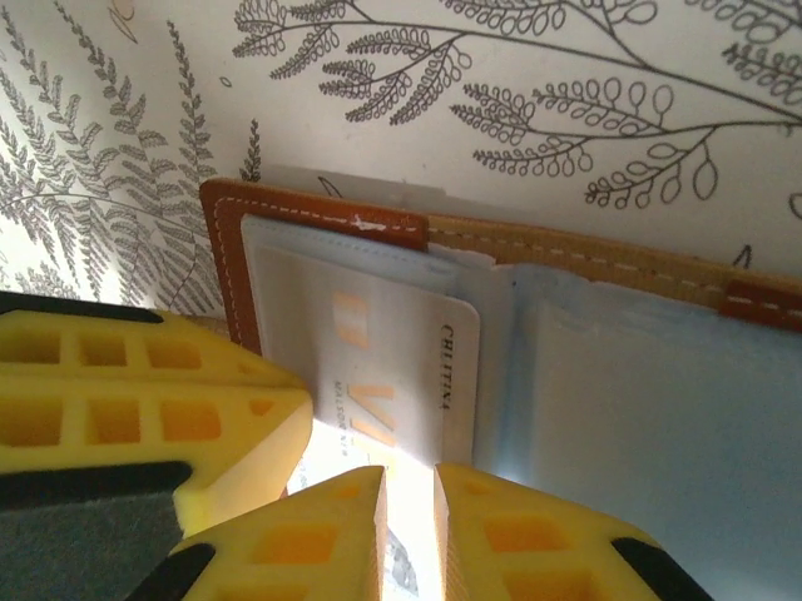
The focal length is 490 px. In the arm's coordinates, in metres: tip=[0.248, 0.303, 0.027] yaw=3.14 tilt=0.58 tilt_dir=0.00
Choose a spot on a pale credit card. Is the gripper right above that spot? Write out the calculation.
Pale credit card: at (382, 349)
Where the gripper would land: (426, 467)
Offset right in the picture ~ -0.010 m
Offset up in the picture ~ 0.024 m
Picture right, in the arm's axes = (cos(yaw), sin(yaw)) = (cos(3.14), sin(3.14)) = (-1.000, 0.002)
Picture up, in the arm's axes = (-sin(yaw), cos(yaw)) = (-0.002, -1.000)
Move = offset right * picture right + offset up * picture up = -0.010 * (-1.000, 0.002) + 0.024 * (-0.002, -1.000) = (0.010, -0.024) m
Goal = tip + move = (0.248, 0.303) + (0.010, -0.024) = (0.258, 0.279) m
Distance to move = sqrt(0.010**2 + (-0.024)**2) = 0.026 m
Lined up (within 0.02 m)? 0.026 >= 0.02, so no
